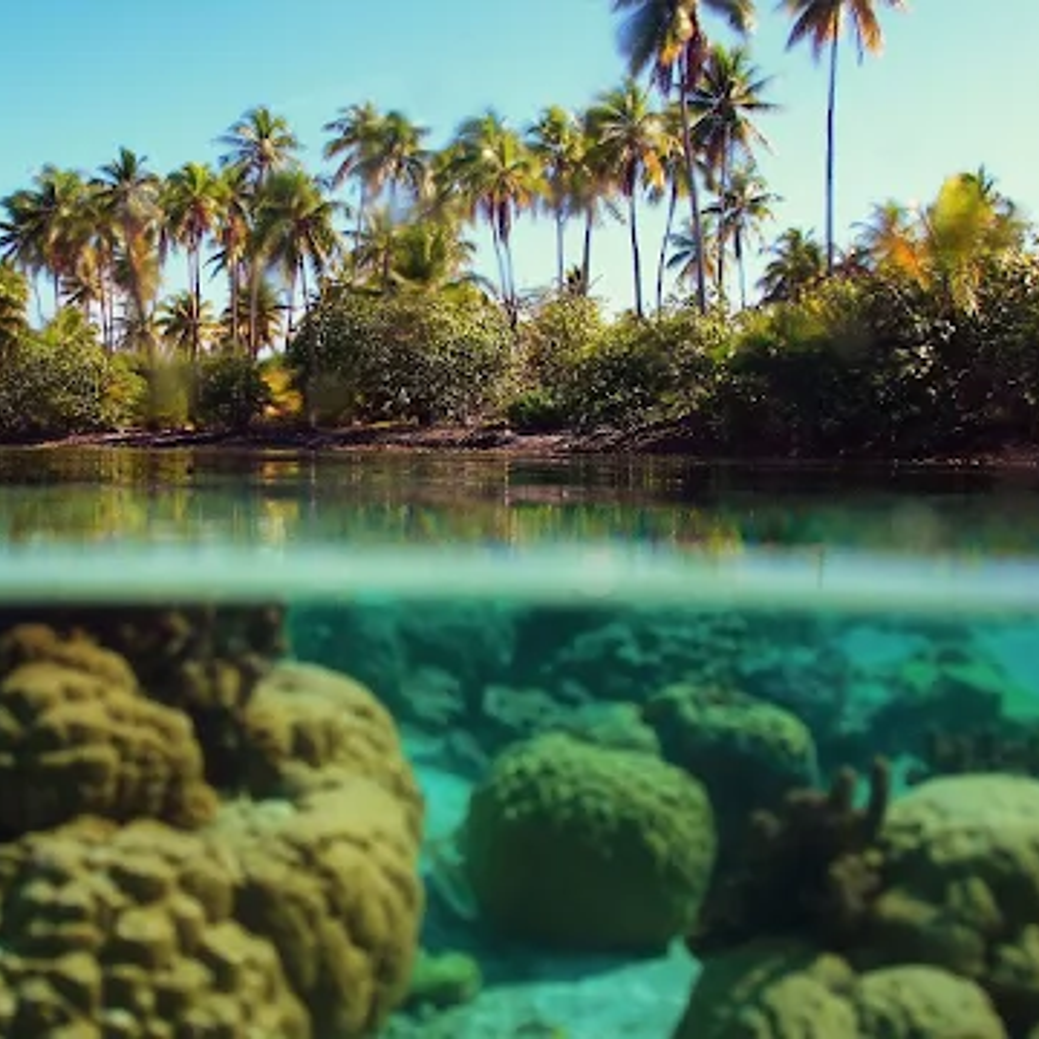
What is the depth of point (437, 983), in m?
5.77
